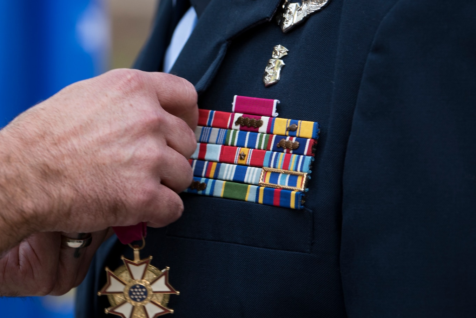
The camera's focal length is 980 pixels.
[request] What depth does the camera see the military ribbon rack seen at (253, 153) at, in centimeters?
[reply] 58.6 cm
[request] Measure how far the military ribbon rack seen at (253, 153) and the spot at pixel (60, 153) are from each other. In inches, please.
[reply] 4.6 in
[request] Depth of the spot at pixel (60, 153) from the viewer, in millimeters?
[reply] 558 mm
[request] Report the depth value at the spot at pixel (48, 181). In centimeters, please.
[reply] 55.5 cm
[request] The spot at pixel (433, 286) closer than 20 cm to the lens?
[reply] no
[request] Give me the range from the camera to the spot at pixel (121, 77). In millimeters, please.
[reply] 578 mm
